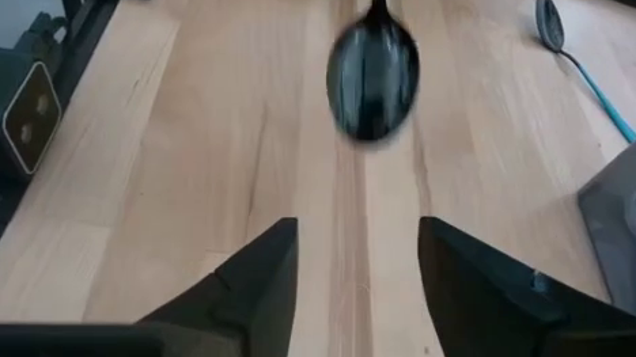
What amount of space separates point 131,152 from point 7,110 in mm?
71

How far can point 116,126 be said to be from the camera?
0.251m

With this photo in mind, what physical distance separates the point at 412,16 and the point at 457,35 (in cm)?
4.8

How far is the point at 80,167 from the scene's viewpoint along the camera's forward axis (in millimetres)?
232

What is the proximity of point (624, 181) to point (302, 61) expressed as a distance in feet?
0.801

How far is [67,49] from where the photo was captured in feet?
0.883

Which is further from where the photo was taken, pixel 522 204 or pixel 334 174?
pixel 522 204

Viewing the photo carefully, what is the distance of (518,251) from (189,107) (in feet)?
0.773

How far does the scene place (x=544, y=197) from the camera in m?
0.336

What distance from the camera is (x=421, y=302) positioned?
25.5 centimetres

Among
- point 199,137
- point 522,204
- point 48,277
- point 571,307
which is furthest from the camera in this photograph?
point 522,204

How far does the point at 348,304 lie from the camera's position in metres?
0.240

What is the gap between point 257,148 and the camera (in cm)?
27.4

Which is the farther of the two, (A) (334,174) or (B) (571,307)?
(A) (334,174)

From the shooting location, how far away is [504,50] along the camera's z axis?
435mm

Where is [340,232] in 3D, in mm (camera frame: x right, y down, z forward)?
(13, 32, 262)

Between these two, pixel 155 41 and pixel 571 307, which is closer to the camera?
pixel 571 307

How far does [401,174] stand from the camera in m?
0.302

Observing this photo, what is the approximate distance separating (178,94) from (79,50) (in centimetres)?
6.7

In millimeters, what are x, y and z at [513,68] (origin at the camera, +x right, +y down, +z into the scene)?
(188, -106, 420)

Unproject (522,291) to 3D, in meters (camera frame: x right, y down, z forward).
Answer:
(0.032, 0.017, 0.069)

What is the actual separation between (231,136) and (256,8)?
13.2 centimetres

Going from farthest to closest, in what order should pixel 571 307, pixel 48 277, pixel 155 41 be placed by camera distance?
1. pixel 155 41
2. pixel 48 277
3. pixel 571 307
